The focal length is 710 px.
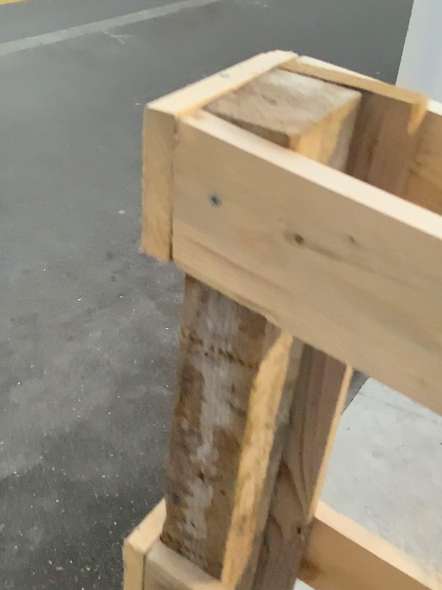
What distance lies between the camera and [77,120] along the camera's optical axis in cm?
374

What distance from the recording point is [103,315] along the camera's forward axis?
224 centimetres

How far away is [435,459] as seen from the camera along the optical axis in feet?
5.81

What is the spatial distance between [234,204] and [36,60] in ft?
14.9

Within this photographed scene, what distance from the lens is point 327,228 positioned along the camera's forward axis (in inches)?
19.1

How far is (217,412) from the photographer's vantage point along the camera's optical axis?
67 centimetres

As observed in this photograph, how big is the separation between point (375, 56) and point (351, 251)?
322 cm

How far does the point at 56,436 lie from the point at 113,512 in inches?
11.2

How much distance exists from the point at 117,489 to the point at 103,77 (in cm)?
332

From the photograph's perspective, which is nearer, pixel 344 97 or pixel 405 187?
pixel 344 97

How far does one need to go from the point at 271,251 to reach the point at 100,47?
4.79 m

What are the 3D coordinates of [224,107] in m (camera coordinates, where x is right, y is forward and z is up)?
(0.00, 0.54, 0.14)

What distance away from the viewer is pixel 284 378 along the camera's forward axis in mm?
663

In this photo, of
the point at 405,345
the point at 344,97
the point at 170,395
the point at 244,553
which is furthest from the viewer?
the point at 170,395

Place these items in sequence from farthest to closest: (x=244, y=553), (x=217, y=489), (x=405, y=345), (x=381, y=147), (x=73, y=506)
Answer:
(x=73, y=506)
(x=244, y=553)
(x=217, y=489)
(x=381, y=147)
(x=405, y=345)

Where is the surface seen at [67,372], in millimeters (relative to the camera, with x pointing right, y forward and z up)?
(-433, 1981, -217)

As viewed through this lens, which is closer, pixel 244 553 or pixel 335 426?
pixel 244 553

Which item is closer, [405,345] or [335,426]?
[405,345]

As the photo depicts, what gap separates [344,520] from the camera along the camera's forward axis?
0.89 m

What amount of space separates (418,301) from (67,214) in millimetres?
2480

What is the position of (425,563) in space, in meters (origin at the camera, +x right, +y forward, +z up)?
(0.44, 1.57, -0.58)

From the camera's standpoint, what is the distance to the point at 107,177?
314cm

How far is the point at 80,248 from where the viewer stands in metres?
2.59
